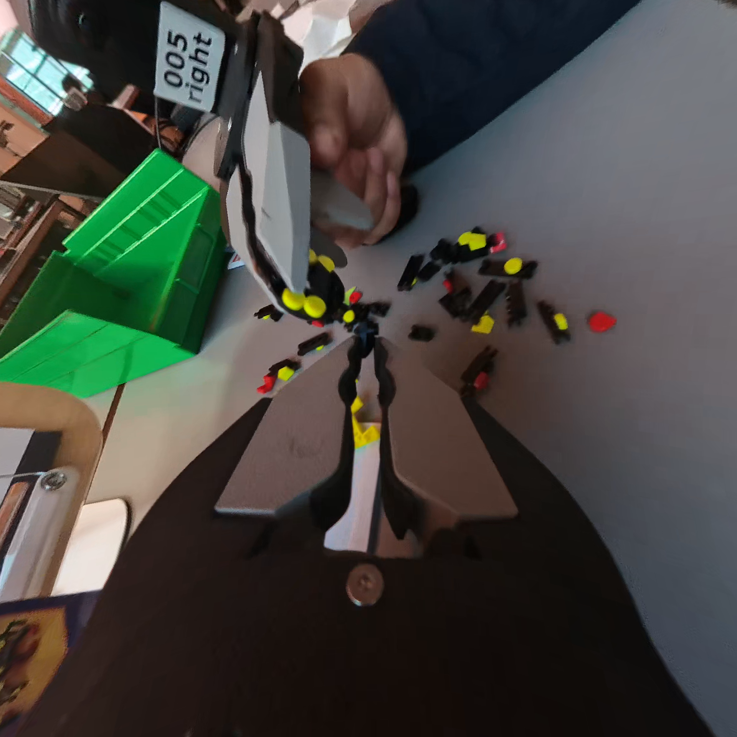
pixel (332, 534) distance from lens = 15.9 cm.
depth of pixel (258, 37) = 13.8 cm.
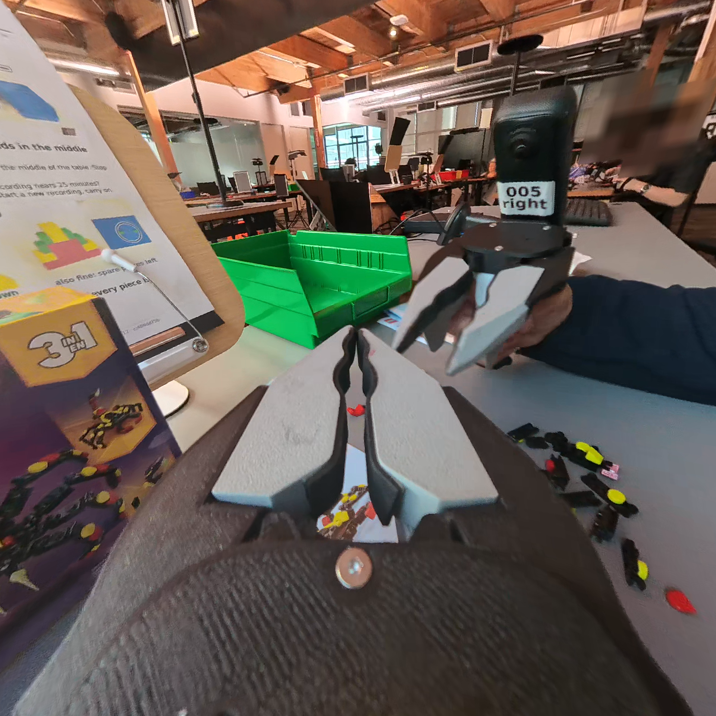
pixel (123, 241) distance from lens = 23.5 cm.
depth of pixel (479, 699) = 3.8 cm.
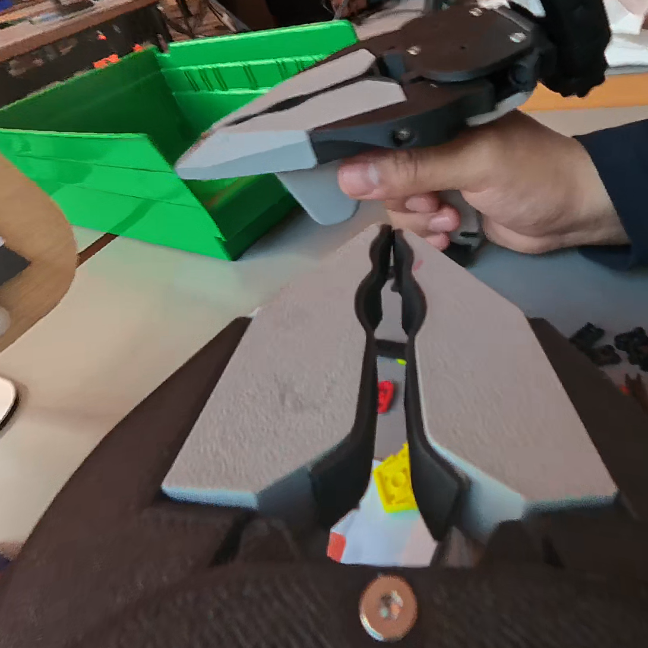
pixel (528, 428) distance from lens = 7.1 cm.
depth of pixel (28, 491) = 25.4 cm.
